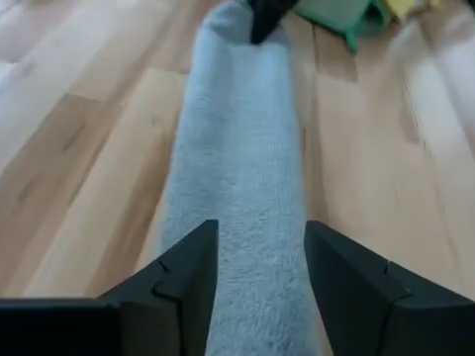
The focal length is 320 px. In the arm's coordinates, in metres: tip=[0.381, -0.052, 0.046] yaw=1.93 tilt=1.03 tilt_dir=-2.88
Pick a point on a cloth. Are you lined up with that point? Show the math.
Cloth: pixel (240, 227)
Going straight down, the gripper lands at: (241, 293)
Error right in the image ≈ 0.000 m
Error up in the image ≈ 0.035 m
Image right, in the arm's axes = (cos(yaw), sin(yaw)) = (cos(1.93), sin(1.93)) = (-0.352, 0.936)
Image up, in the arm's axes = (-sin(yaw), cos(yaw)) = (-0.936, -0.352)
Move = error right × image right + error up × image up = 0.000 × (-0.352, 0.936) + 0.035 × (-0.936, -0.352) = (-0.033, -0.012) m
Goal = tip + move = (0.381, -0.052) + (-0.033, -0.012) = (0.348, -0.064) m
Distance to move = √((-0.033)² + (-0.012)²) = 0.035 m
Lined up (within 0.02 m)? 0.035 ≥ 0.02, so no
